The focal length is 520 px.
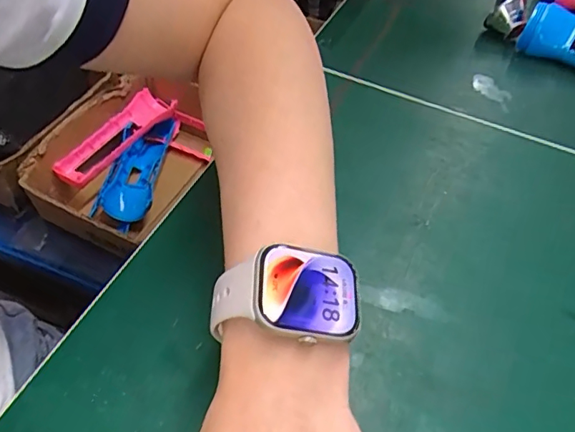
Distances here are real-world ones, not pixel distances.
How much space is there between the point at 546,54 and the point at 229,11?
364 millimetres

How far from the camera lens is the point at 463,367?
0.304 meters

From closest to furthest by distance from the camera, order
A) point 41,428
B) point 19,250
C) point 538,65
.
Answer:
point 41,428 < point 538,65 < point 19,250

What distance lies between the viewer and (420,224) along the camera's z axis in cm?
36.9

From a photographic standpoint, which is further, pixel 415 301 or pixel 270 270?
pixel 415 301

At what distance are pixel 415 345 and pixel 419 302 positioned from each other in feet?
0.096

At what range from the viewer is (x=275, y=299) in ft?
0.677

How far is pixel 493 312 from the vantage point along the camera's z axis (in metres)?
0.324

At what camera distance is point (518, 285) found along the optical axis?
336 millimetres

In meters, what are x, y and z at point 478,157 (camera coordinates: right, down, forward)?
(0.151, -0.046, 0.410)

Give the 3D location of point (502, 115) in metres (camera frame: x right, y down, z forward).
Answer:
(0.186, -0.087, 0.447)

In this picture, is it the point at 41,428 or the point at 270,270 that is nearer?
the point at 270,270

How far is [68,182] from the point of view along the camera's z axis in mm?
557

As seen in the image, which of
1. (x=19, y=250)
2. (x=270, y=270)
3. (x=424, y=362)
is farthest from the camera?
(x=19, y=250)

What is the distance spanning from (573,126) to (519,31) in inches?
4.71

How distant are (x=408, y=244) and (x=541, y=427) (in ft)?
0.440

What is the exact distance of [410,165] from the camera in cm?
40.9

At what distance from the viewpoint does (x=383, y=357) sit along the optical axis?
1.006 feet

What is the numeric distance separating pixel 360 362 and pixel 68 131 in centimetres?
41.9

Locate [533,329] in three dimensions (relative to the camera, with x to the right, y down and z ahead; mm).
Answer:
(152, 70, 320)

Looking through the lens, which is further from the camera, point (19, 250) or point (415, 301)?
point (19, 250)

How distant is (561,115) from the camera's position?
434mm

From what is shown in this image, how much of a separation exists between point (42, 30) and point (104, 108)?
388 mm
